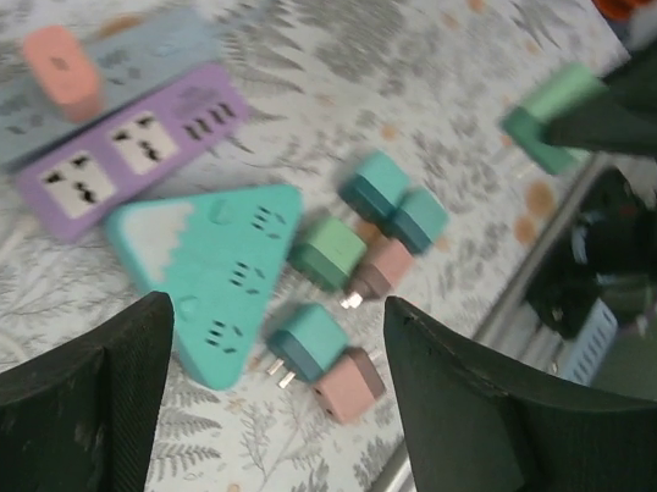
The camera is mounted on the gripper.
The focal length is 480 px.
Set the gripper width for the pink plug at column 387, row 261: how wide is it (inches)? The pink plug at column 387, row 261: about 1.2 inches.
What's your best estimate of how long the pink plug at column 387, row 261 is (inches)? 2.6 inches end to end.
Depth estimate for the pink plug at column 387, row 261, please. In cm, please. It's about 35.7 centimetres away.
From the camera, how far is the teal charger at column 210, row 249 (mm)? Its depth is about 314 millimetres.
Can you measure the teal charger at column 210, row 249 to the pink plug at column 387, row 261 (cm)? About 13.4 centimetres, straight-line.
